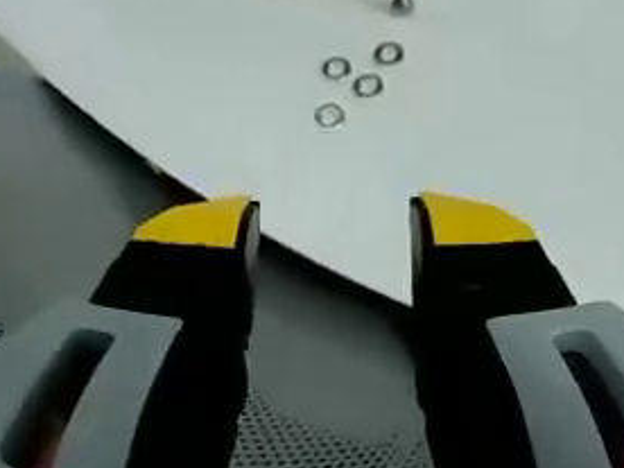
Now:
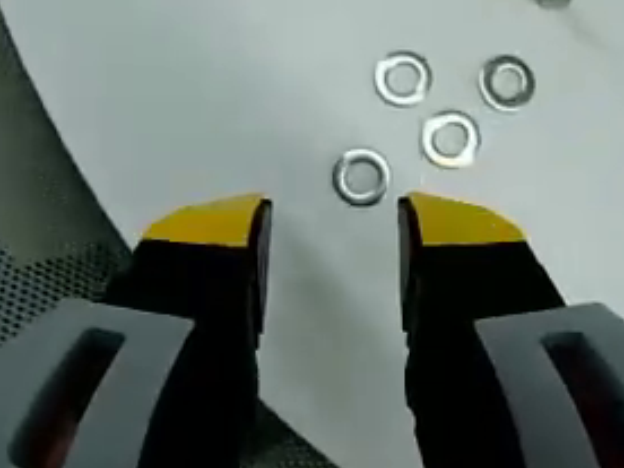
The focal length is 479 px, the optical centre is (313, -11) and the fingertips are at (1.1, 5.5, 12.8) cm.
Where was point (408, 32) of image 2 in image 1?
[327, 52]
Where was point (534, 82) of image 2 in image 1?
[403, 50]
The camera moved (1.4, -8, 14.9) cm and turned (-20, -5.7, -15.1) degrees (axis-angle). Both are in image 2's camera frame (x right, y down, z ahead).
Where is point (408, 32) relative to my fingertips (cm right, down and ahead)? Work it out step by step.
In image 1: (327, 52)
Lens distortion: small
Without the rotation = (327, 52) rotated by (20, 5.7, 15.1) degrees = (381, -108)
Parallax in y = -108 - 32 = -140 px
Pixels from centre = -108 - (-11) = -97 px
Depth = (focal length × move down - pixels from centre × move ahead) / parallax = (479 × (-8) - (-97) × 14.9) / (-140) = (-3832 - (-1445.3)) / (-140) = -2386.7 / (-140) = 17.0 cm
Right of the camera = (x - centre x) × depth / focal length = (408 - 313) × 17.0 / 479 = 3.4 cm
Down from the camera = (y - centre y) × depth / focal length = (32 - (-11)) × 17.0 / 479 = 1.5 cm
Offset = (right, down, depth) - fingertips = (3.4, 1.5, 17.0) - (1.1, 5.5, 12.8) = (2.3, -4.0, 4.2) cm
Is that point where the fingertips would close? no
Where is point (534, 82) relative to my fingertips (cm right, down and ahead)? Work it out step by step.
In image 1: (403, 50)
Lens distortion: large, but it has little effect on this depth
Without the rotation = (403, 50) rotated by (20, 5.7, 15.1) degrees = (457, -89)
Parallax in y = -89 - 82 = -171 px
Pixels from centre = -89 - (-11) = -78 px
Depth = (focal length × move down - pixels from centre × move ahead) / parallax = (479 × (-8) - (-78) × 14.9) / (-171) = (-3832 - (-1162.2)) / (-171) = -2669.8 / (-171) = 15.6 cm
Right of the camera ≈ 7.9 cm
Down from the camera ≈ 3.3 cm
Offset = (right, down, depth) - fingertips = (7.9, 3.3, 15.6) - (1.1, 5.5, 12.8) = (6.8, -2.2, 2.8) cm
Is that point where the fingertips would close? no
